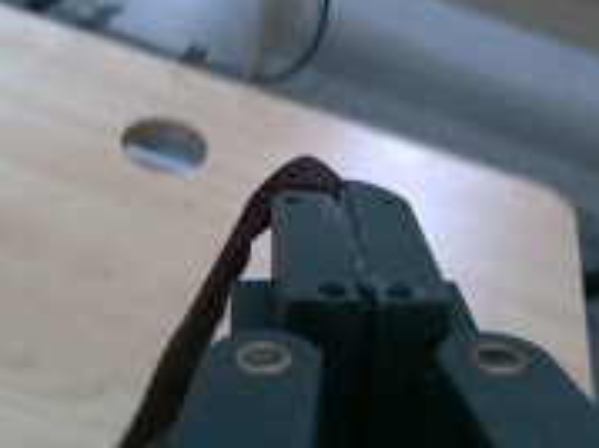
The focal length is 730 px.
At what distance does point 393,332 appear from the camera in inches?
3.13

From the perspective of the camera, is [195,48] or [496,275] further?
[195,48]

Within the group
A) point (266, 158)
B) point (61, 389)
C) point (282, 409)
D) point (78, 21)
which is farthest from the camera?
point (78, 21)

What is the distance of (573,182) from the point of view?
1721 mm

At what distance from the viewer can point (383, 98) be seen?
1.79m

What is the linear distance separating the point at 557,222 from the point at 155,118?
25.3 cm

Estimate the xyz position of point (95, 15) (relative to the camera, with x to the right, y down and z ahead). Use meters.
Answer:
(-0.488, -0.500, 1.711)

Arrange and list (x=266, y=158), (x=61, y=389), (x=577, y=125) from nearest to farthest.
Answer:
1. (x=61, y=389)
2. (x=266, y=158)
3. (x=577, y=125)

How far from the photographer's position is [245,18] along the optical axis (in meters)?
1.86

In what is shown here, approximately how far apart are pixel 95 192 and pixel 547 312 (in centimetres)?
24.7

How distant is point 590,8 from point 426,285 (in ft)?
4.94

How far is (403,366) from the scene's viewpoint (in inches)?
3.19

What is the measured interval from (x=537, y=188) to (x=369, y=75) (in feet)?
4.67

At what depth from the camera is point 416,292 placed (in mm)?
81

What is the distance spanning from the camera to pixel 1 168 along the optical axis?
37.0 centimetres

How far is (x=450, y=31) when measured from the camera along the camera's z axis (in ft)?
7.02

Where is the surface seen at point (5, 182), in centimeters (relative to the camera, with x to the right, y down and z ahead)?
(-14.9, -2.1, 36.4)

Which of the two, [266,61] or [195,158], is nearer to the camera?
[195,158]

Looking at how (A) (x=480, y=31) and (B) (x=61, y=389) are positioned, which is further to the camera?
(A) (x=480, y=31)

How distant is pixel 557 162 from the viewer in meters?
1.77

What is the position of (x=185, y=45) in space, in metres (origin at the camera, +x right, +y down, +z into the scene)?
(-0.270, -0.425, 1.706)

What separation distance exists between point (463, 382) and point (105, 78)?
41.6cm

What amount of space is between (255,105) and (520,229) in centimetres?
18.1
